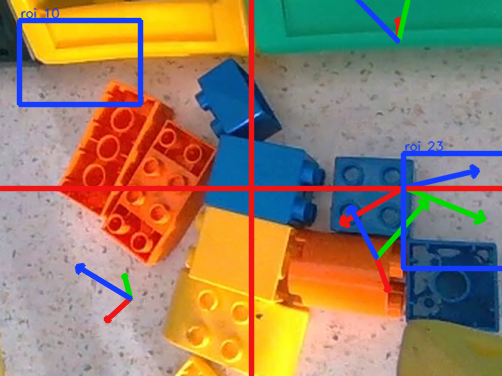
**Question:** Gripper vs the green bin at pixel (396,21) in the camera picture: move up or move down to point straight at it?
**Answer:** Head up to aim at the green bin at pixel (396,21).

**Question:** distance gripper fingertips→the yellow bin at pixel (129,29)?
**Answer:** That's about 20.7cm.

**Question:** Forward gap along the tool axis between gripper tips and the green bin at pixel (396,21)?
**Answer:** Close to 16.0cm.

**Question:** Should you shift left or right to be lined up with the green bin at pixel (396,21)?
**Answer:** Hmm, right.

